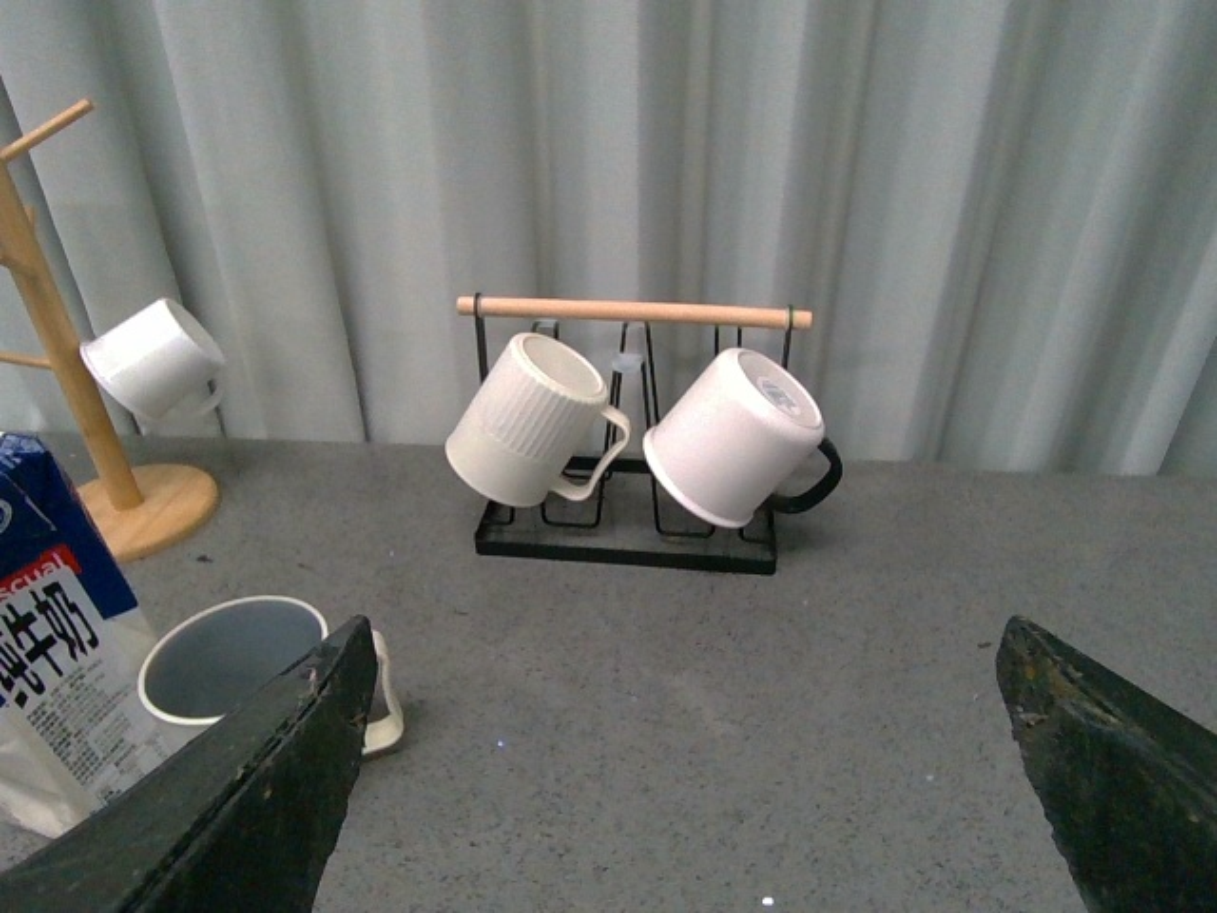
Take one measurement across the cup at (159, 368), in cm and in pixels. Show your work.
Physical size ≈ 6.7 cm
Opposite edges: (129, 319), (179, 402)
Size in pixels = √((179 − 129)² + (402 − 319)²) = 97 px
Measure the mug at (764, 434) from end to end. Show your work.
Physical size ≈ 10.9 cm
Opposite edges: (693, 512), (805, 390)
Size in pixels = √((805 − 693)² + (512 − 390)²) = 166 px
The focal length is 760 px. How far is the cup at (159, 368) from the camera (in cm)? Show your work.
Depth = focal length × physical size / size in pixels = 760 × 6.7 / 97 = 52.5 cm
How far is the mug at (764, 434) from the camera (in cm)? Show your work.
Depth = focal length × physical size / size in pixels = 760 × 10.9 / 166 = 49.9 cm
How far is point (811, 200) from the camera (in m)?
0.605
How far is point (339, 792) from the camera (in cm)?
8.8
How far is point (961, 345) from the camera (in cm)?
66.7
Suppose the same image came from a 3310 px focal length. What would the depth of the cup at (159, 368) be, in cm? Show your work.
Depth = focal length × physical size / size in pixels = 3310 × 6.7 / 97 = 228.6 cm
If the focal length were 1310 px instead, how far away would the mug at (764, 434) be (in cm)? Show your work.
Depth = focal length × physical size / size in pixels = 1310 × 10.9 / 166 = 86.0 cm
